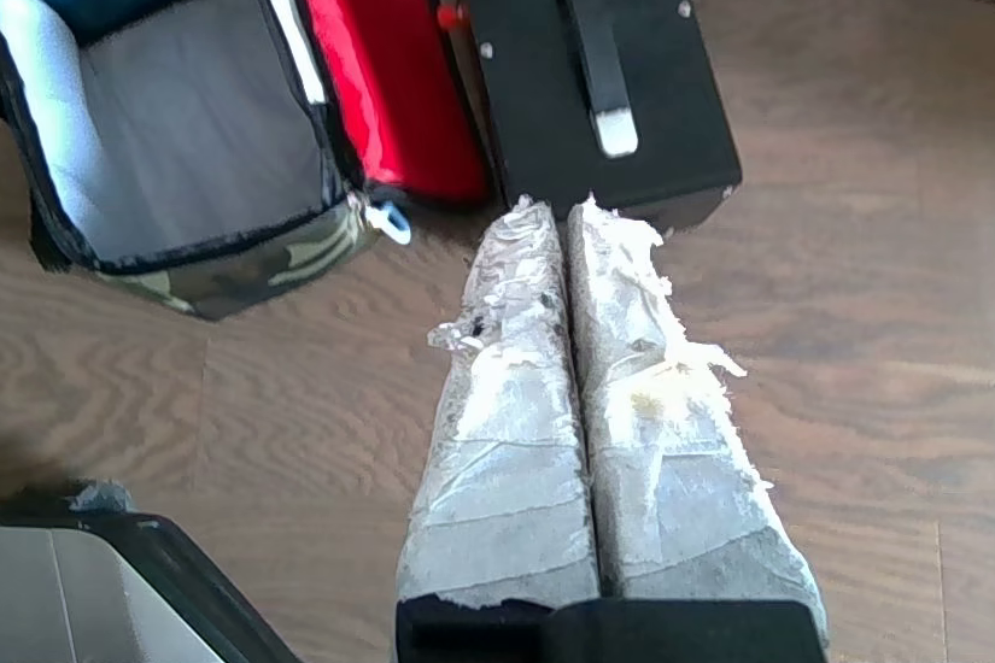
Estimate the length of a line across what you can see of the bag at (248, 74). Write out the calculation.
Real size ≈ 36.1 cm
Edge pixels: (19, 152), (436, 11)
Size in the image = √((436 - 19)² + (152 - 11)²) = 440 px
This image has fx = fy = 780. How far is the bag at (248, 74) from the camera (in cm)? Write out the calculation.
Distance from the camera = focal length × real size / size in the image = 780 × 36.1 / 440 = 64.0 cm
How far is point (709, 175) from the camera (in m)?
0.526
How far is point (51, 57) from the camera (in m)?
0.599
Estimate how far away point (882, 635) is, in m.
0.599
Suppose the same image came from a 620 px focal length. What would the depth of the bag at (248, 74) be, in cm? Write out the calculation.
Distance from the camera = focal length × real size / size in the image = 620 × 36.1 / 440 = 50.9 cm
